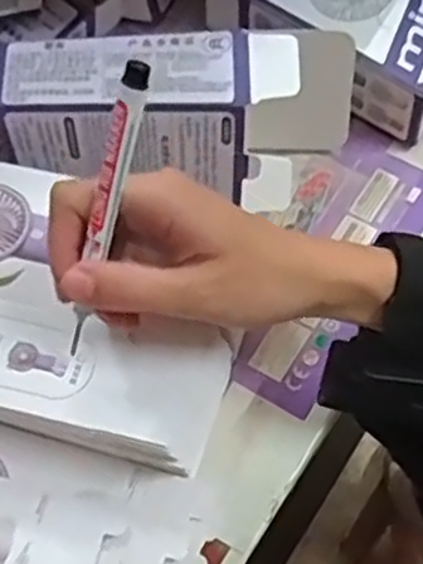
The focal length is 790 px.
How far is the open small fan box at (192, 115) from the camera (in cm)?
44.7
